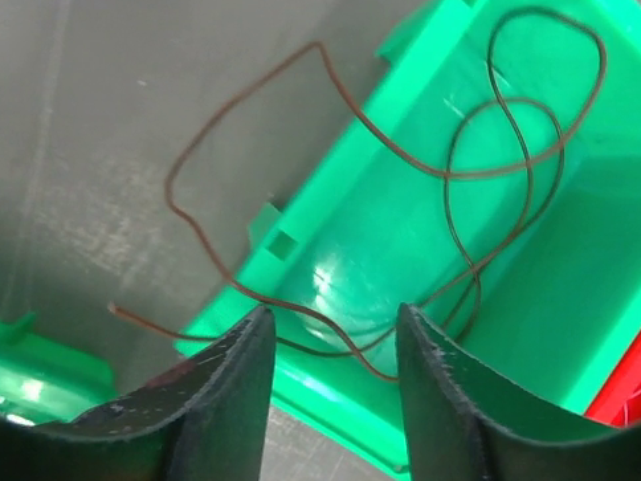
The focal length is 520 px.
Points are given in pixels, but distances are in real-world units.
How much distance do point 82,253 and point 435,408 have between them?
6.72 inches

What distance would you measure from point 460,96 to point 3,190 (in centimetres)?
18.9

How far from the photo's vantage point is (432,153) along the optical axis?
22.7cm

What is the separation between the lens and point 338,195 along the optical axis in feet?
0.47

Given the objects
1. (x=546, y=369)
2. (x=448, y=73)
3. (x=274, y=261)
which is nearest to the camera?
(x=274, y=261)

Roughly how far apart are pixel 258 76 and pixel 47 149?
0.09 metres

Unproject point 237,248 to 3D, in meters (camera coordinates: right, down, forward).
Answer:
(-0.035, 0.003, 0.221)

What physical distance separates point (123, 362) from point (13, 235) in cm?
6.6

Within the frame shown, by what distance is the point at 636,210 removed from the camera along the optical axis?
7.48 inches

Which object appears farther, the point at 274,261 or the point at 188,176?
the point at 188,176

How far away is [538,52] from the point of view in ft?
0.63

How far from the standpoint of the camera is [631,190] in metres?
0.20

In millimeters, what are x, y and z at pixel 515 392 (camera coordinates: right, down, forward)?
(33, 25, 85)

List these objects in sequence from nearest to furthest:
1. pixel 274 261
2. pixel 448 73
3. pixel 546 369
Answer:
1. pixel 274 261
2. pixel 546 369
3. pixel 448 73

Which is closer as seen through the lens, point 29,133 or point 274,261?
point 274,261

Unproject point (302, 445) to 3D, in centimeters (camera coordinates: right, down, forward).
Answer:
(-0.8, 9.5, 23.8)

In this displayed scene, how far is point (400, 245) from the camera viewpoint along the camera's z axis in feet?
0.76

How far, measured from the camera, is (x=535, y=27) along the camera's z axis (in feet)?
0.58

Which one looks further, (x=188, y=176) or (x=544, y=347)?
(x=188, y=176)

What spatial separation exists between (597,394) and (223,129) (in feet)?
0.56

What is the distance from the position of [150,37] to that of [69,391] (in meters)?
0.13

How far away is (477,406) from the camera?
0.255 feet

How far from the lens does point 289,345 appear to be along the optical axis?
19.9 centimetres
